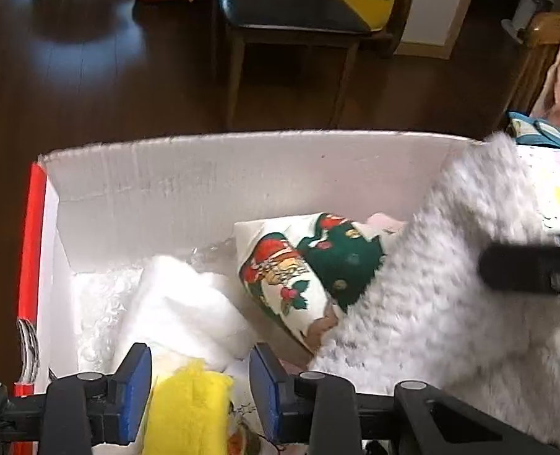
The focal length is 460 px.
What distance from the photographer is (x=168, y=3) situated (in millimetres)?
2069

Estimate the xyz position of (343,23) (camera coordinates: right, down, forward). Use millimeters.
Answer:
(204, -598, 1277)

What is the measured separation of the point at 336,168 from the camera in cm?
27.5

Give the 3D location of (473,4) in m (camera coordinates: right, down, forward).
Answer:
(1.396, -1.521, 2.746)

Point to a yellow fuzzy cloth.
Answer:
(190,426)

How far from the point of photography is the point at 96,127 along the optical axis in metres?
1.429

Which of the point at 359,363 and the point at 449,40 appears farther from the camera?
the point at 449,40

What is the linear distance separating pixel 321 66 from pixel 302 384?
1887mm

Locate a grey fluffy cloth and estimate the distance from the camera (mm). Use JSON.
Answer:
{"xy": [440, 320], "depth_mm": 167}

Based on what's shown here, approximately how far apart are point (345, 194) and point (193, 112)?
1.353 metres

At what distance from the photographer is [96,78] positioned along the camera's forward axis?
160.4 cm

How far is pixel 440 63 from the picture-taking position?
2105 mm

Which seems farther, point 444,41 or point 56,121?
point 444,41

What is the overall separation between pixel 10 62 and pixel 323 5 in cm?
128.6

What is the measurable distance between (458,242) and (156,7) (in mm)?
2254

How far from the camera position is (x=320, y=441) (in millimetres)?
79

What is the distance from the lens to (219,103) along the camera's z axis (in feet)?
5.250

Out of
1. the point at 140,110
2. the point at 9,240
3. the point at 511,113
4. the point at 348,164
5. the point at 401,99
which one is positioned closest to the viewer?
the point at 348,164

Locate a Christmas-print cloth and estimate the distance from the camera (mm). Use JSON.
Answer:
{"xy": [298, 265], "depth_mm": 223}

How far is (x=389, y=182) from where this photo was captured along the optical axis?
29.4 centimetres
